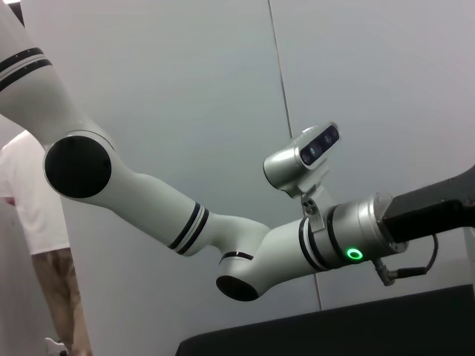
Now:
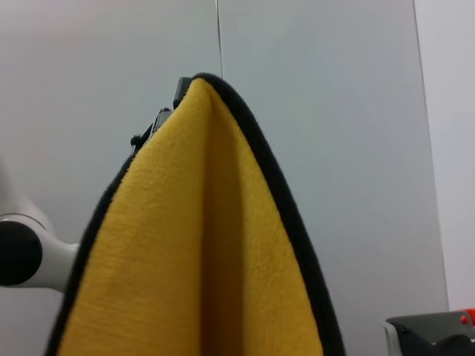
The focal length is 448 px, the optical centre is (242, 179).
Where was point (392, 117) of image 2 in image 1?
out of view
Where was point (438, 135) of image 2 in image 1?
out of view
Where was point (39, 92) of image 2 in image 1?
[83, 10]
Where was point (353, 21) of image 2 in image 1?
out of view
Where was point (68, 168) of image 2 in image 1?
[124, 85]
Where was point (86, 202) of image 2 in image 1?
[147, 116]
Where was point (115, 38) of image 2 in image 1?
out of view
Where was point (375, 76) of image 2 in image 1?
out of view
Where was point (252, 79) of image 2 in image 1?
out of view
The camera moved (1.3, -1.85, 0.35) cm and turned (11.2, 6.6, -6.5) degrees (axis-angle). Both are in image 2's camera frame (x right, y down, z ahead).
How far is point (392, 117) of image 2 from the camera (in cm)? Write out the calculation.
In image 1: out of view, so can't triangulate
Depth by eye ≈ 81.7 cm
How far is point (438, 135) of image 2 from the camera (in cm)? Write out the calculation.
In image 1: out of view, so can't triangulate
Depth by eye ≈ 81.4 cm
